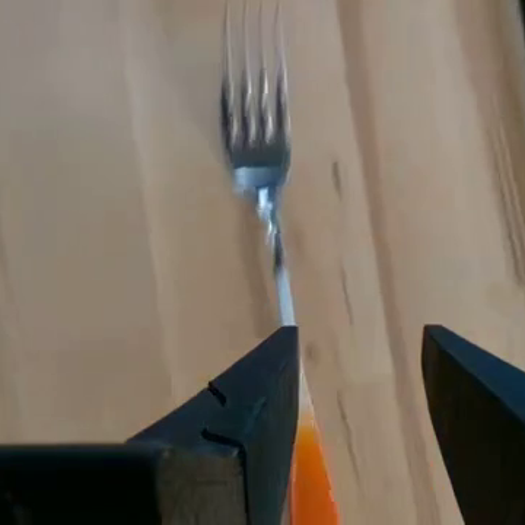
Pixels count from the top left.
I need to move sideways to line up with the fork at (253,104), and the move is 3.8cm to the left.
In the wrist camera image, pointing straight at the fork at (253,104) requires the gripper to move up.
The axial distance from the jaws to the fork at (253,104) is 10.0cm.
